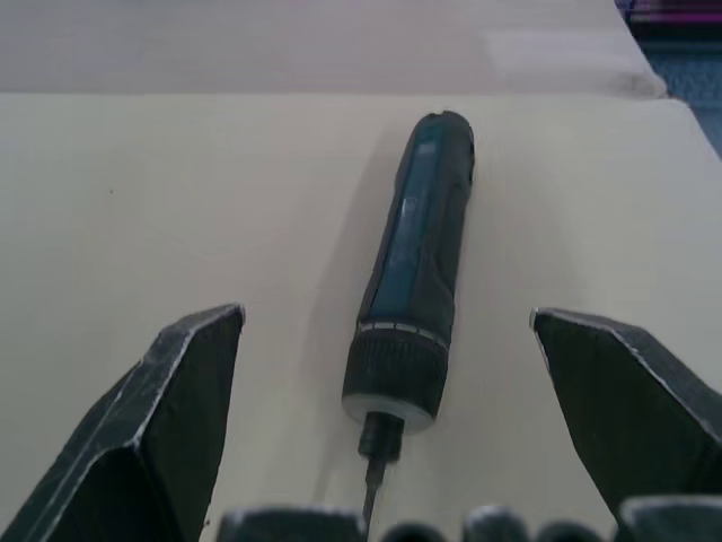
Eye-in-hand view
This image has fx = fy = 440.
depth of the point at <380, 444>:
146 mm
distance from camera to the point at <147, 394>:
63 mm
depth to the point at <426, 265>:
172 mm
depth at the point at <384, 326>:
156 mm
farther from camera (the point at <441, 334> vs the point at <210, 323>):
the point at <441, 334>
